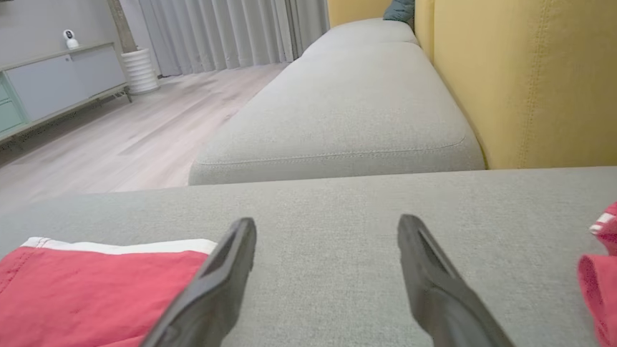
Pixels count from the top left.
Question: Which object, pixel 282,159 or pixel 509,308, has more distance to the camera?
Answer: pixel 282,159

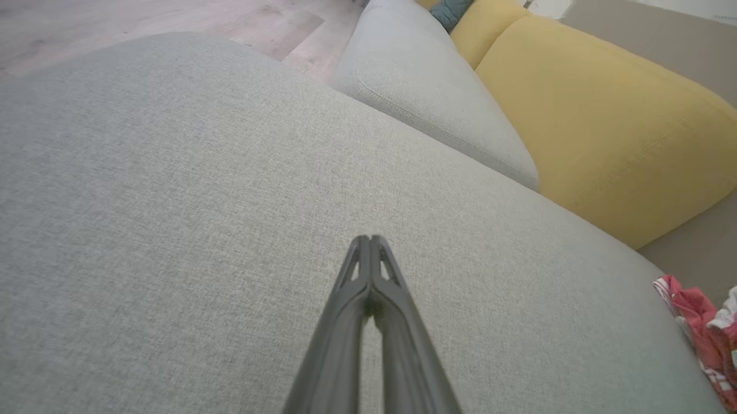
Question: Which object, pixel 114,313 or pixel 510,266, has more distance to the camera?
Answer: pixel 510,266

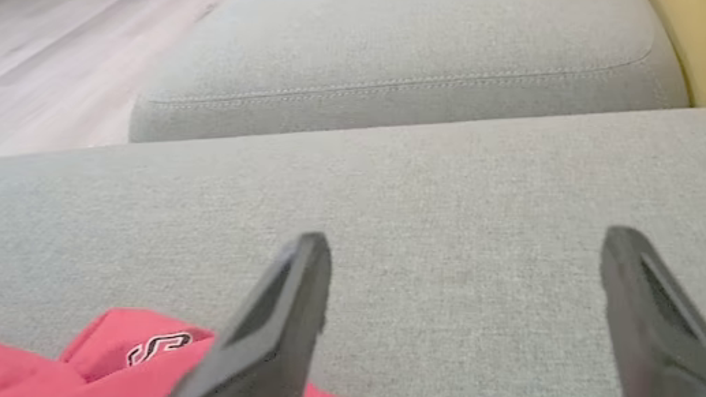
Question: Which object, pixel 111,348 or pixel 479,25, has more distance to the camera?
Answer: pixel 479,25

